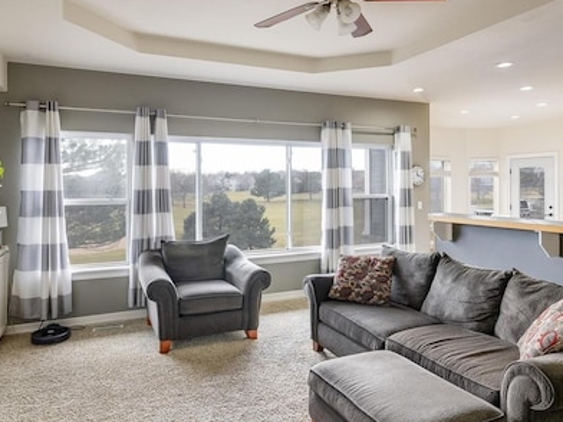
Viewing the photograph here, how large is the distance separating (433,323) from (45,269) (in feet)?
11.6

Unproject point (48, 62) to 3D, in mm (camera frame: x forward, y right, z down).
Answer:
(4198, -2280, -1450)

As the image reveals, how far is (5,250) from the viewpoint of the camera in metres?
3.95

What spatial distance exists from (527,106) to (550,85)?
1.41 meters

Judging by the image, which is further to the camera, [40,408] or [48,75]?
[48,75]

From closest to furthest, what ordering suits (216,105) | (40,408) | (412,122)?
(40,408)
(216,105)
(412,122)

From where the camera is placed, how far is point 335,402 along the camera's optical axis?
2.05 m

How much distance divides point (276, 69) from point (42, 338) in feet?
11.3

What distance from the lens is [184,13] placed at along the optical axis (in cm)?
351

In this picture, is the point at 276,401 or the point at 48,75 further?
the point at 48,75

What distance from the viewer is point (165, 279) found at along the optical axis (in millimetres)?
3659

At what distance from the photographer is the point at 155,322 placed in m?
3.78

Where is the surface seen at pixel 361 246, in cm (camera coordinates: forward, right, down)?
(591, 109, 48)

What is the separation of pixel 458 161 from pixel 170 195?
19.9ft

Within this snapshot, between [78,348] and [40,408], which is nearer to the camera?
[40,408]

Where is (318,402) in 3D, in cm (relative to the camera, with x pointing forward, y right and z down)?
(223, 19, 100)

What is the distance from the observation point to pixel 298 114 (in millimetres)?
5397

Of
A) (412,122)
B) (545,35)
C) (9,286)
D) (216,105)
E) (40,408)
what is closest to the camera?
(40,408)

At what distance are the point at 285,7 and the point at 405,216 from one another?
11.3ft

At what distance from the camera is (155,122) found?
4563mm

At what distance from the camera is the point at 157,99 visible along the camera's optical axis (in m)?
4.72

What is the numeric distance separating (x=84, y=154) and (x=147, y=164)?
2.24 feet

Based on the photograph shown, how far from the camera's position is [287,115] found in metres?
5.34
